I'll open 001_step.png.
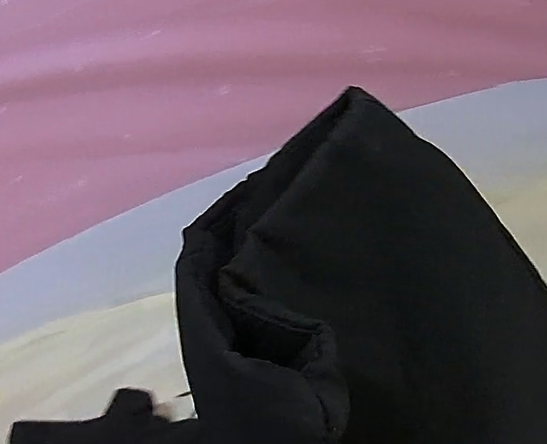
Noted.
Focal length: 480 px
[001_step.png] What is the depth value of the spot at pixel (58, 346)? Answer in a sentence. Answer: The camera is separated from the spot at pixel (58, 346) by 657 mm.
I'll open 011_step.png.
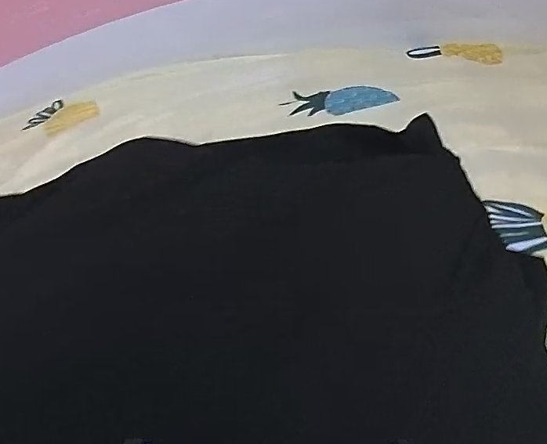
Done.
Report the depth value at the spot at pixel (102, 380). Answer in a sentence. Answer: The estimated depth of the spot at pixel (102, 380) from the camera is 200 mm.
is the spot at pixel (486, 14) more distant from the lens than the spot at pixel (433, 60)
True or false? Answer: true
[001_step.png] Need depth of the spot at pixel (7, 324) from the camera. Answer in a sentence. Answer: The camera is separated from the spot at pixel (7, 324) by 705 mm.
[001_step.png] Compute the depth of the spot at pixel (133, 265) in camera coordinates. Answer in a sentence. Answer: Measured from the camera, the spot at pixel (133, 265) is 681 mm away.
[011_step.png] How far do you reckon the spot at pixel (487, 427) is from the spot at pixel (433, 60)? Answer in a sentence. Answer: As the crow flies, the spot at pixel (487, 427) to the spot at pixel (433, 60) is 699 mm.
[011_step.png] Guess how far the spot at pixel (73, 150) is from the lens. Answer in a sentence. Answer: The depth at the spot at pixel (73, 150) is 677 mm.
